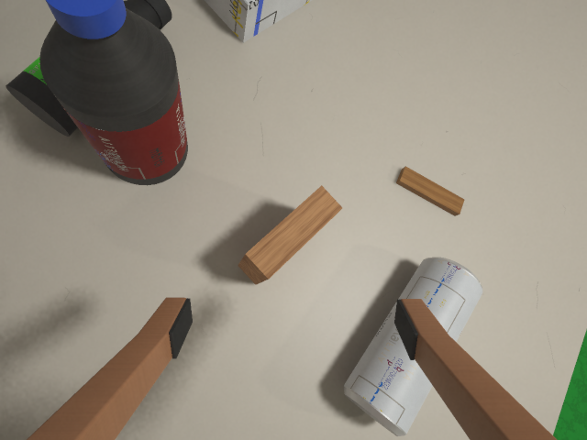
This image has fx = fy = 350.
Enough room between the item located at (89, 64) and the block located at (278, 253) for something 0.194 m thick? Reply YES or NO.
NO

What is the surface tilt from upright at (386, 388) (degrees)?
63

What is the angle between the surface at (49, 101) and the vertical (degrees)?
58

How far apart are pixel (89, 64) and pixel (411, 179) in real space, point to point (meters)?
0.274

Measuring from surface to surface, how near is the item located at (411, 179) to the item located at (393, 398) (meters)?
0.063

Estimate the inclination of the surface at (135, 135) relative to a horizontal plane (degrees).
90

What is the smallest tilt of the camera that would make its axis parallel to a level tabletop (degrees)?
71

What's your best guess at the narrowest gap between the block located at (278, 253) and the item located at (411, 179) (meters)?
0.095

